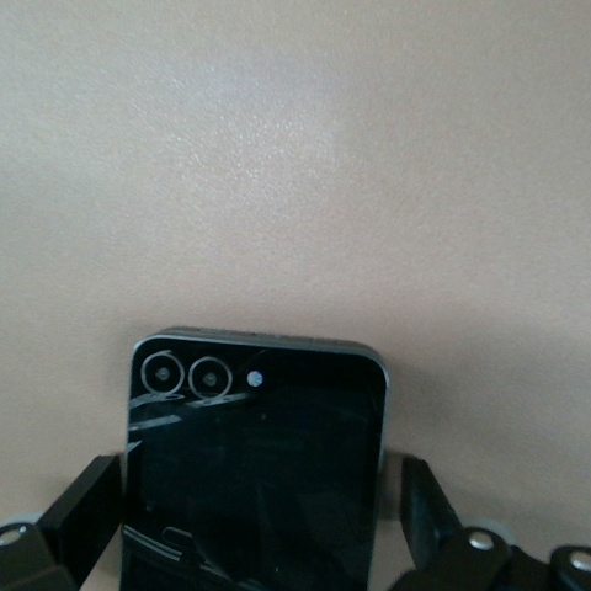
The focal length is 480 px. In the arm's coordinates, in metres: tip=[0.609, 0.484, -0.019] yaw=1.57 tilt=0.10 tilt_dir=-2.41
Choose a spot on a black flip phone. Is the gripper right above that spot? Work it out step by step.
Black flip phone: at (255, 468)
Where the gripper would land: (265, 470)
Gap right in the image ≈ 0.001 m
Gap up in the image ≈ 0.014 m
Image right, in the arm's axes = (cos(yaw), sin(yaw)) = (cos(1.57), sin(1.57)) = (0.001, 1.000)
Image up, in the arm's axes = (-sin(yaw), cos(yaw)) = (-1.000, 0.001)
Move = gap right * image right + gap up * image up = 0.001 * (0.001, 1.000) + 0.014 * (-1.000, 0.001) = (-0.014, 0.001) m
New position = tip + move = (0.609, 0.484) + (-0.014, 0.001) = (0.595, 0.485) m
Length of the move = sqrt((-0.014)^2 + 0.001^2) = 0.014 m
Lined up (within 0.02 m)? 0.014 < 0.02, so yes
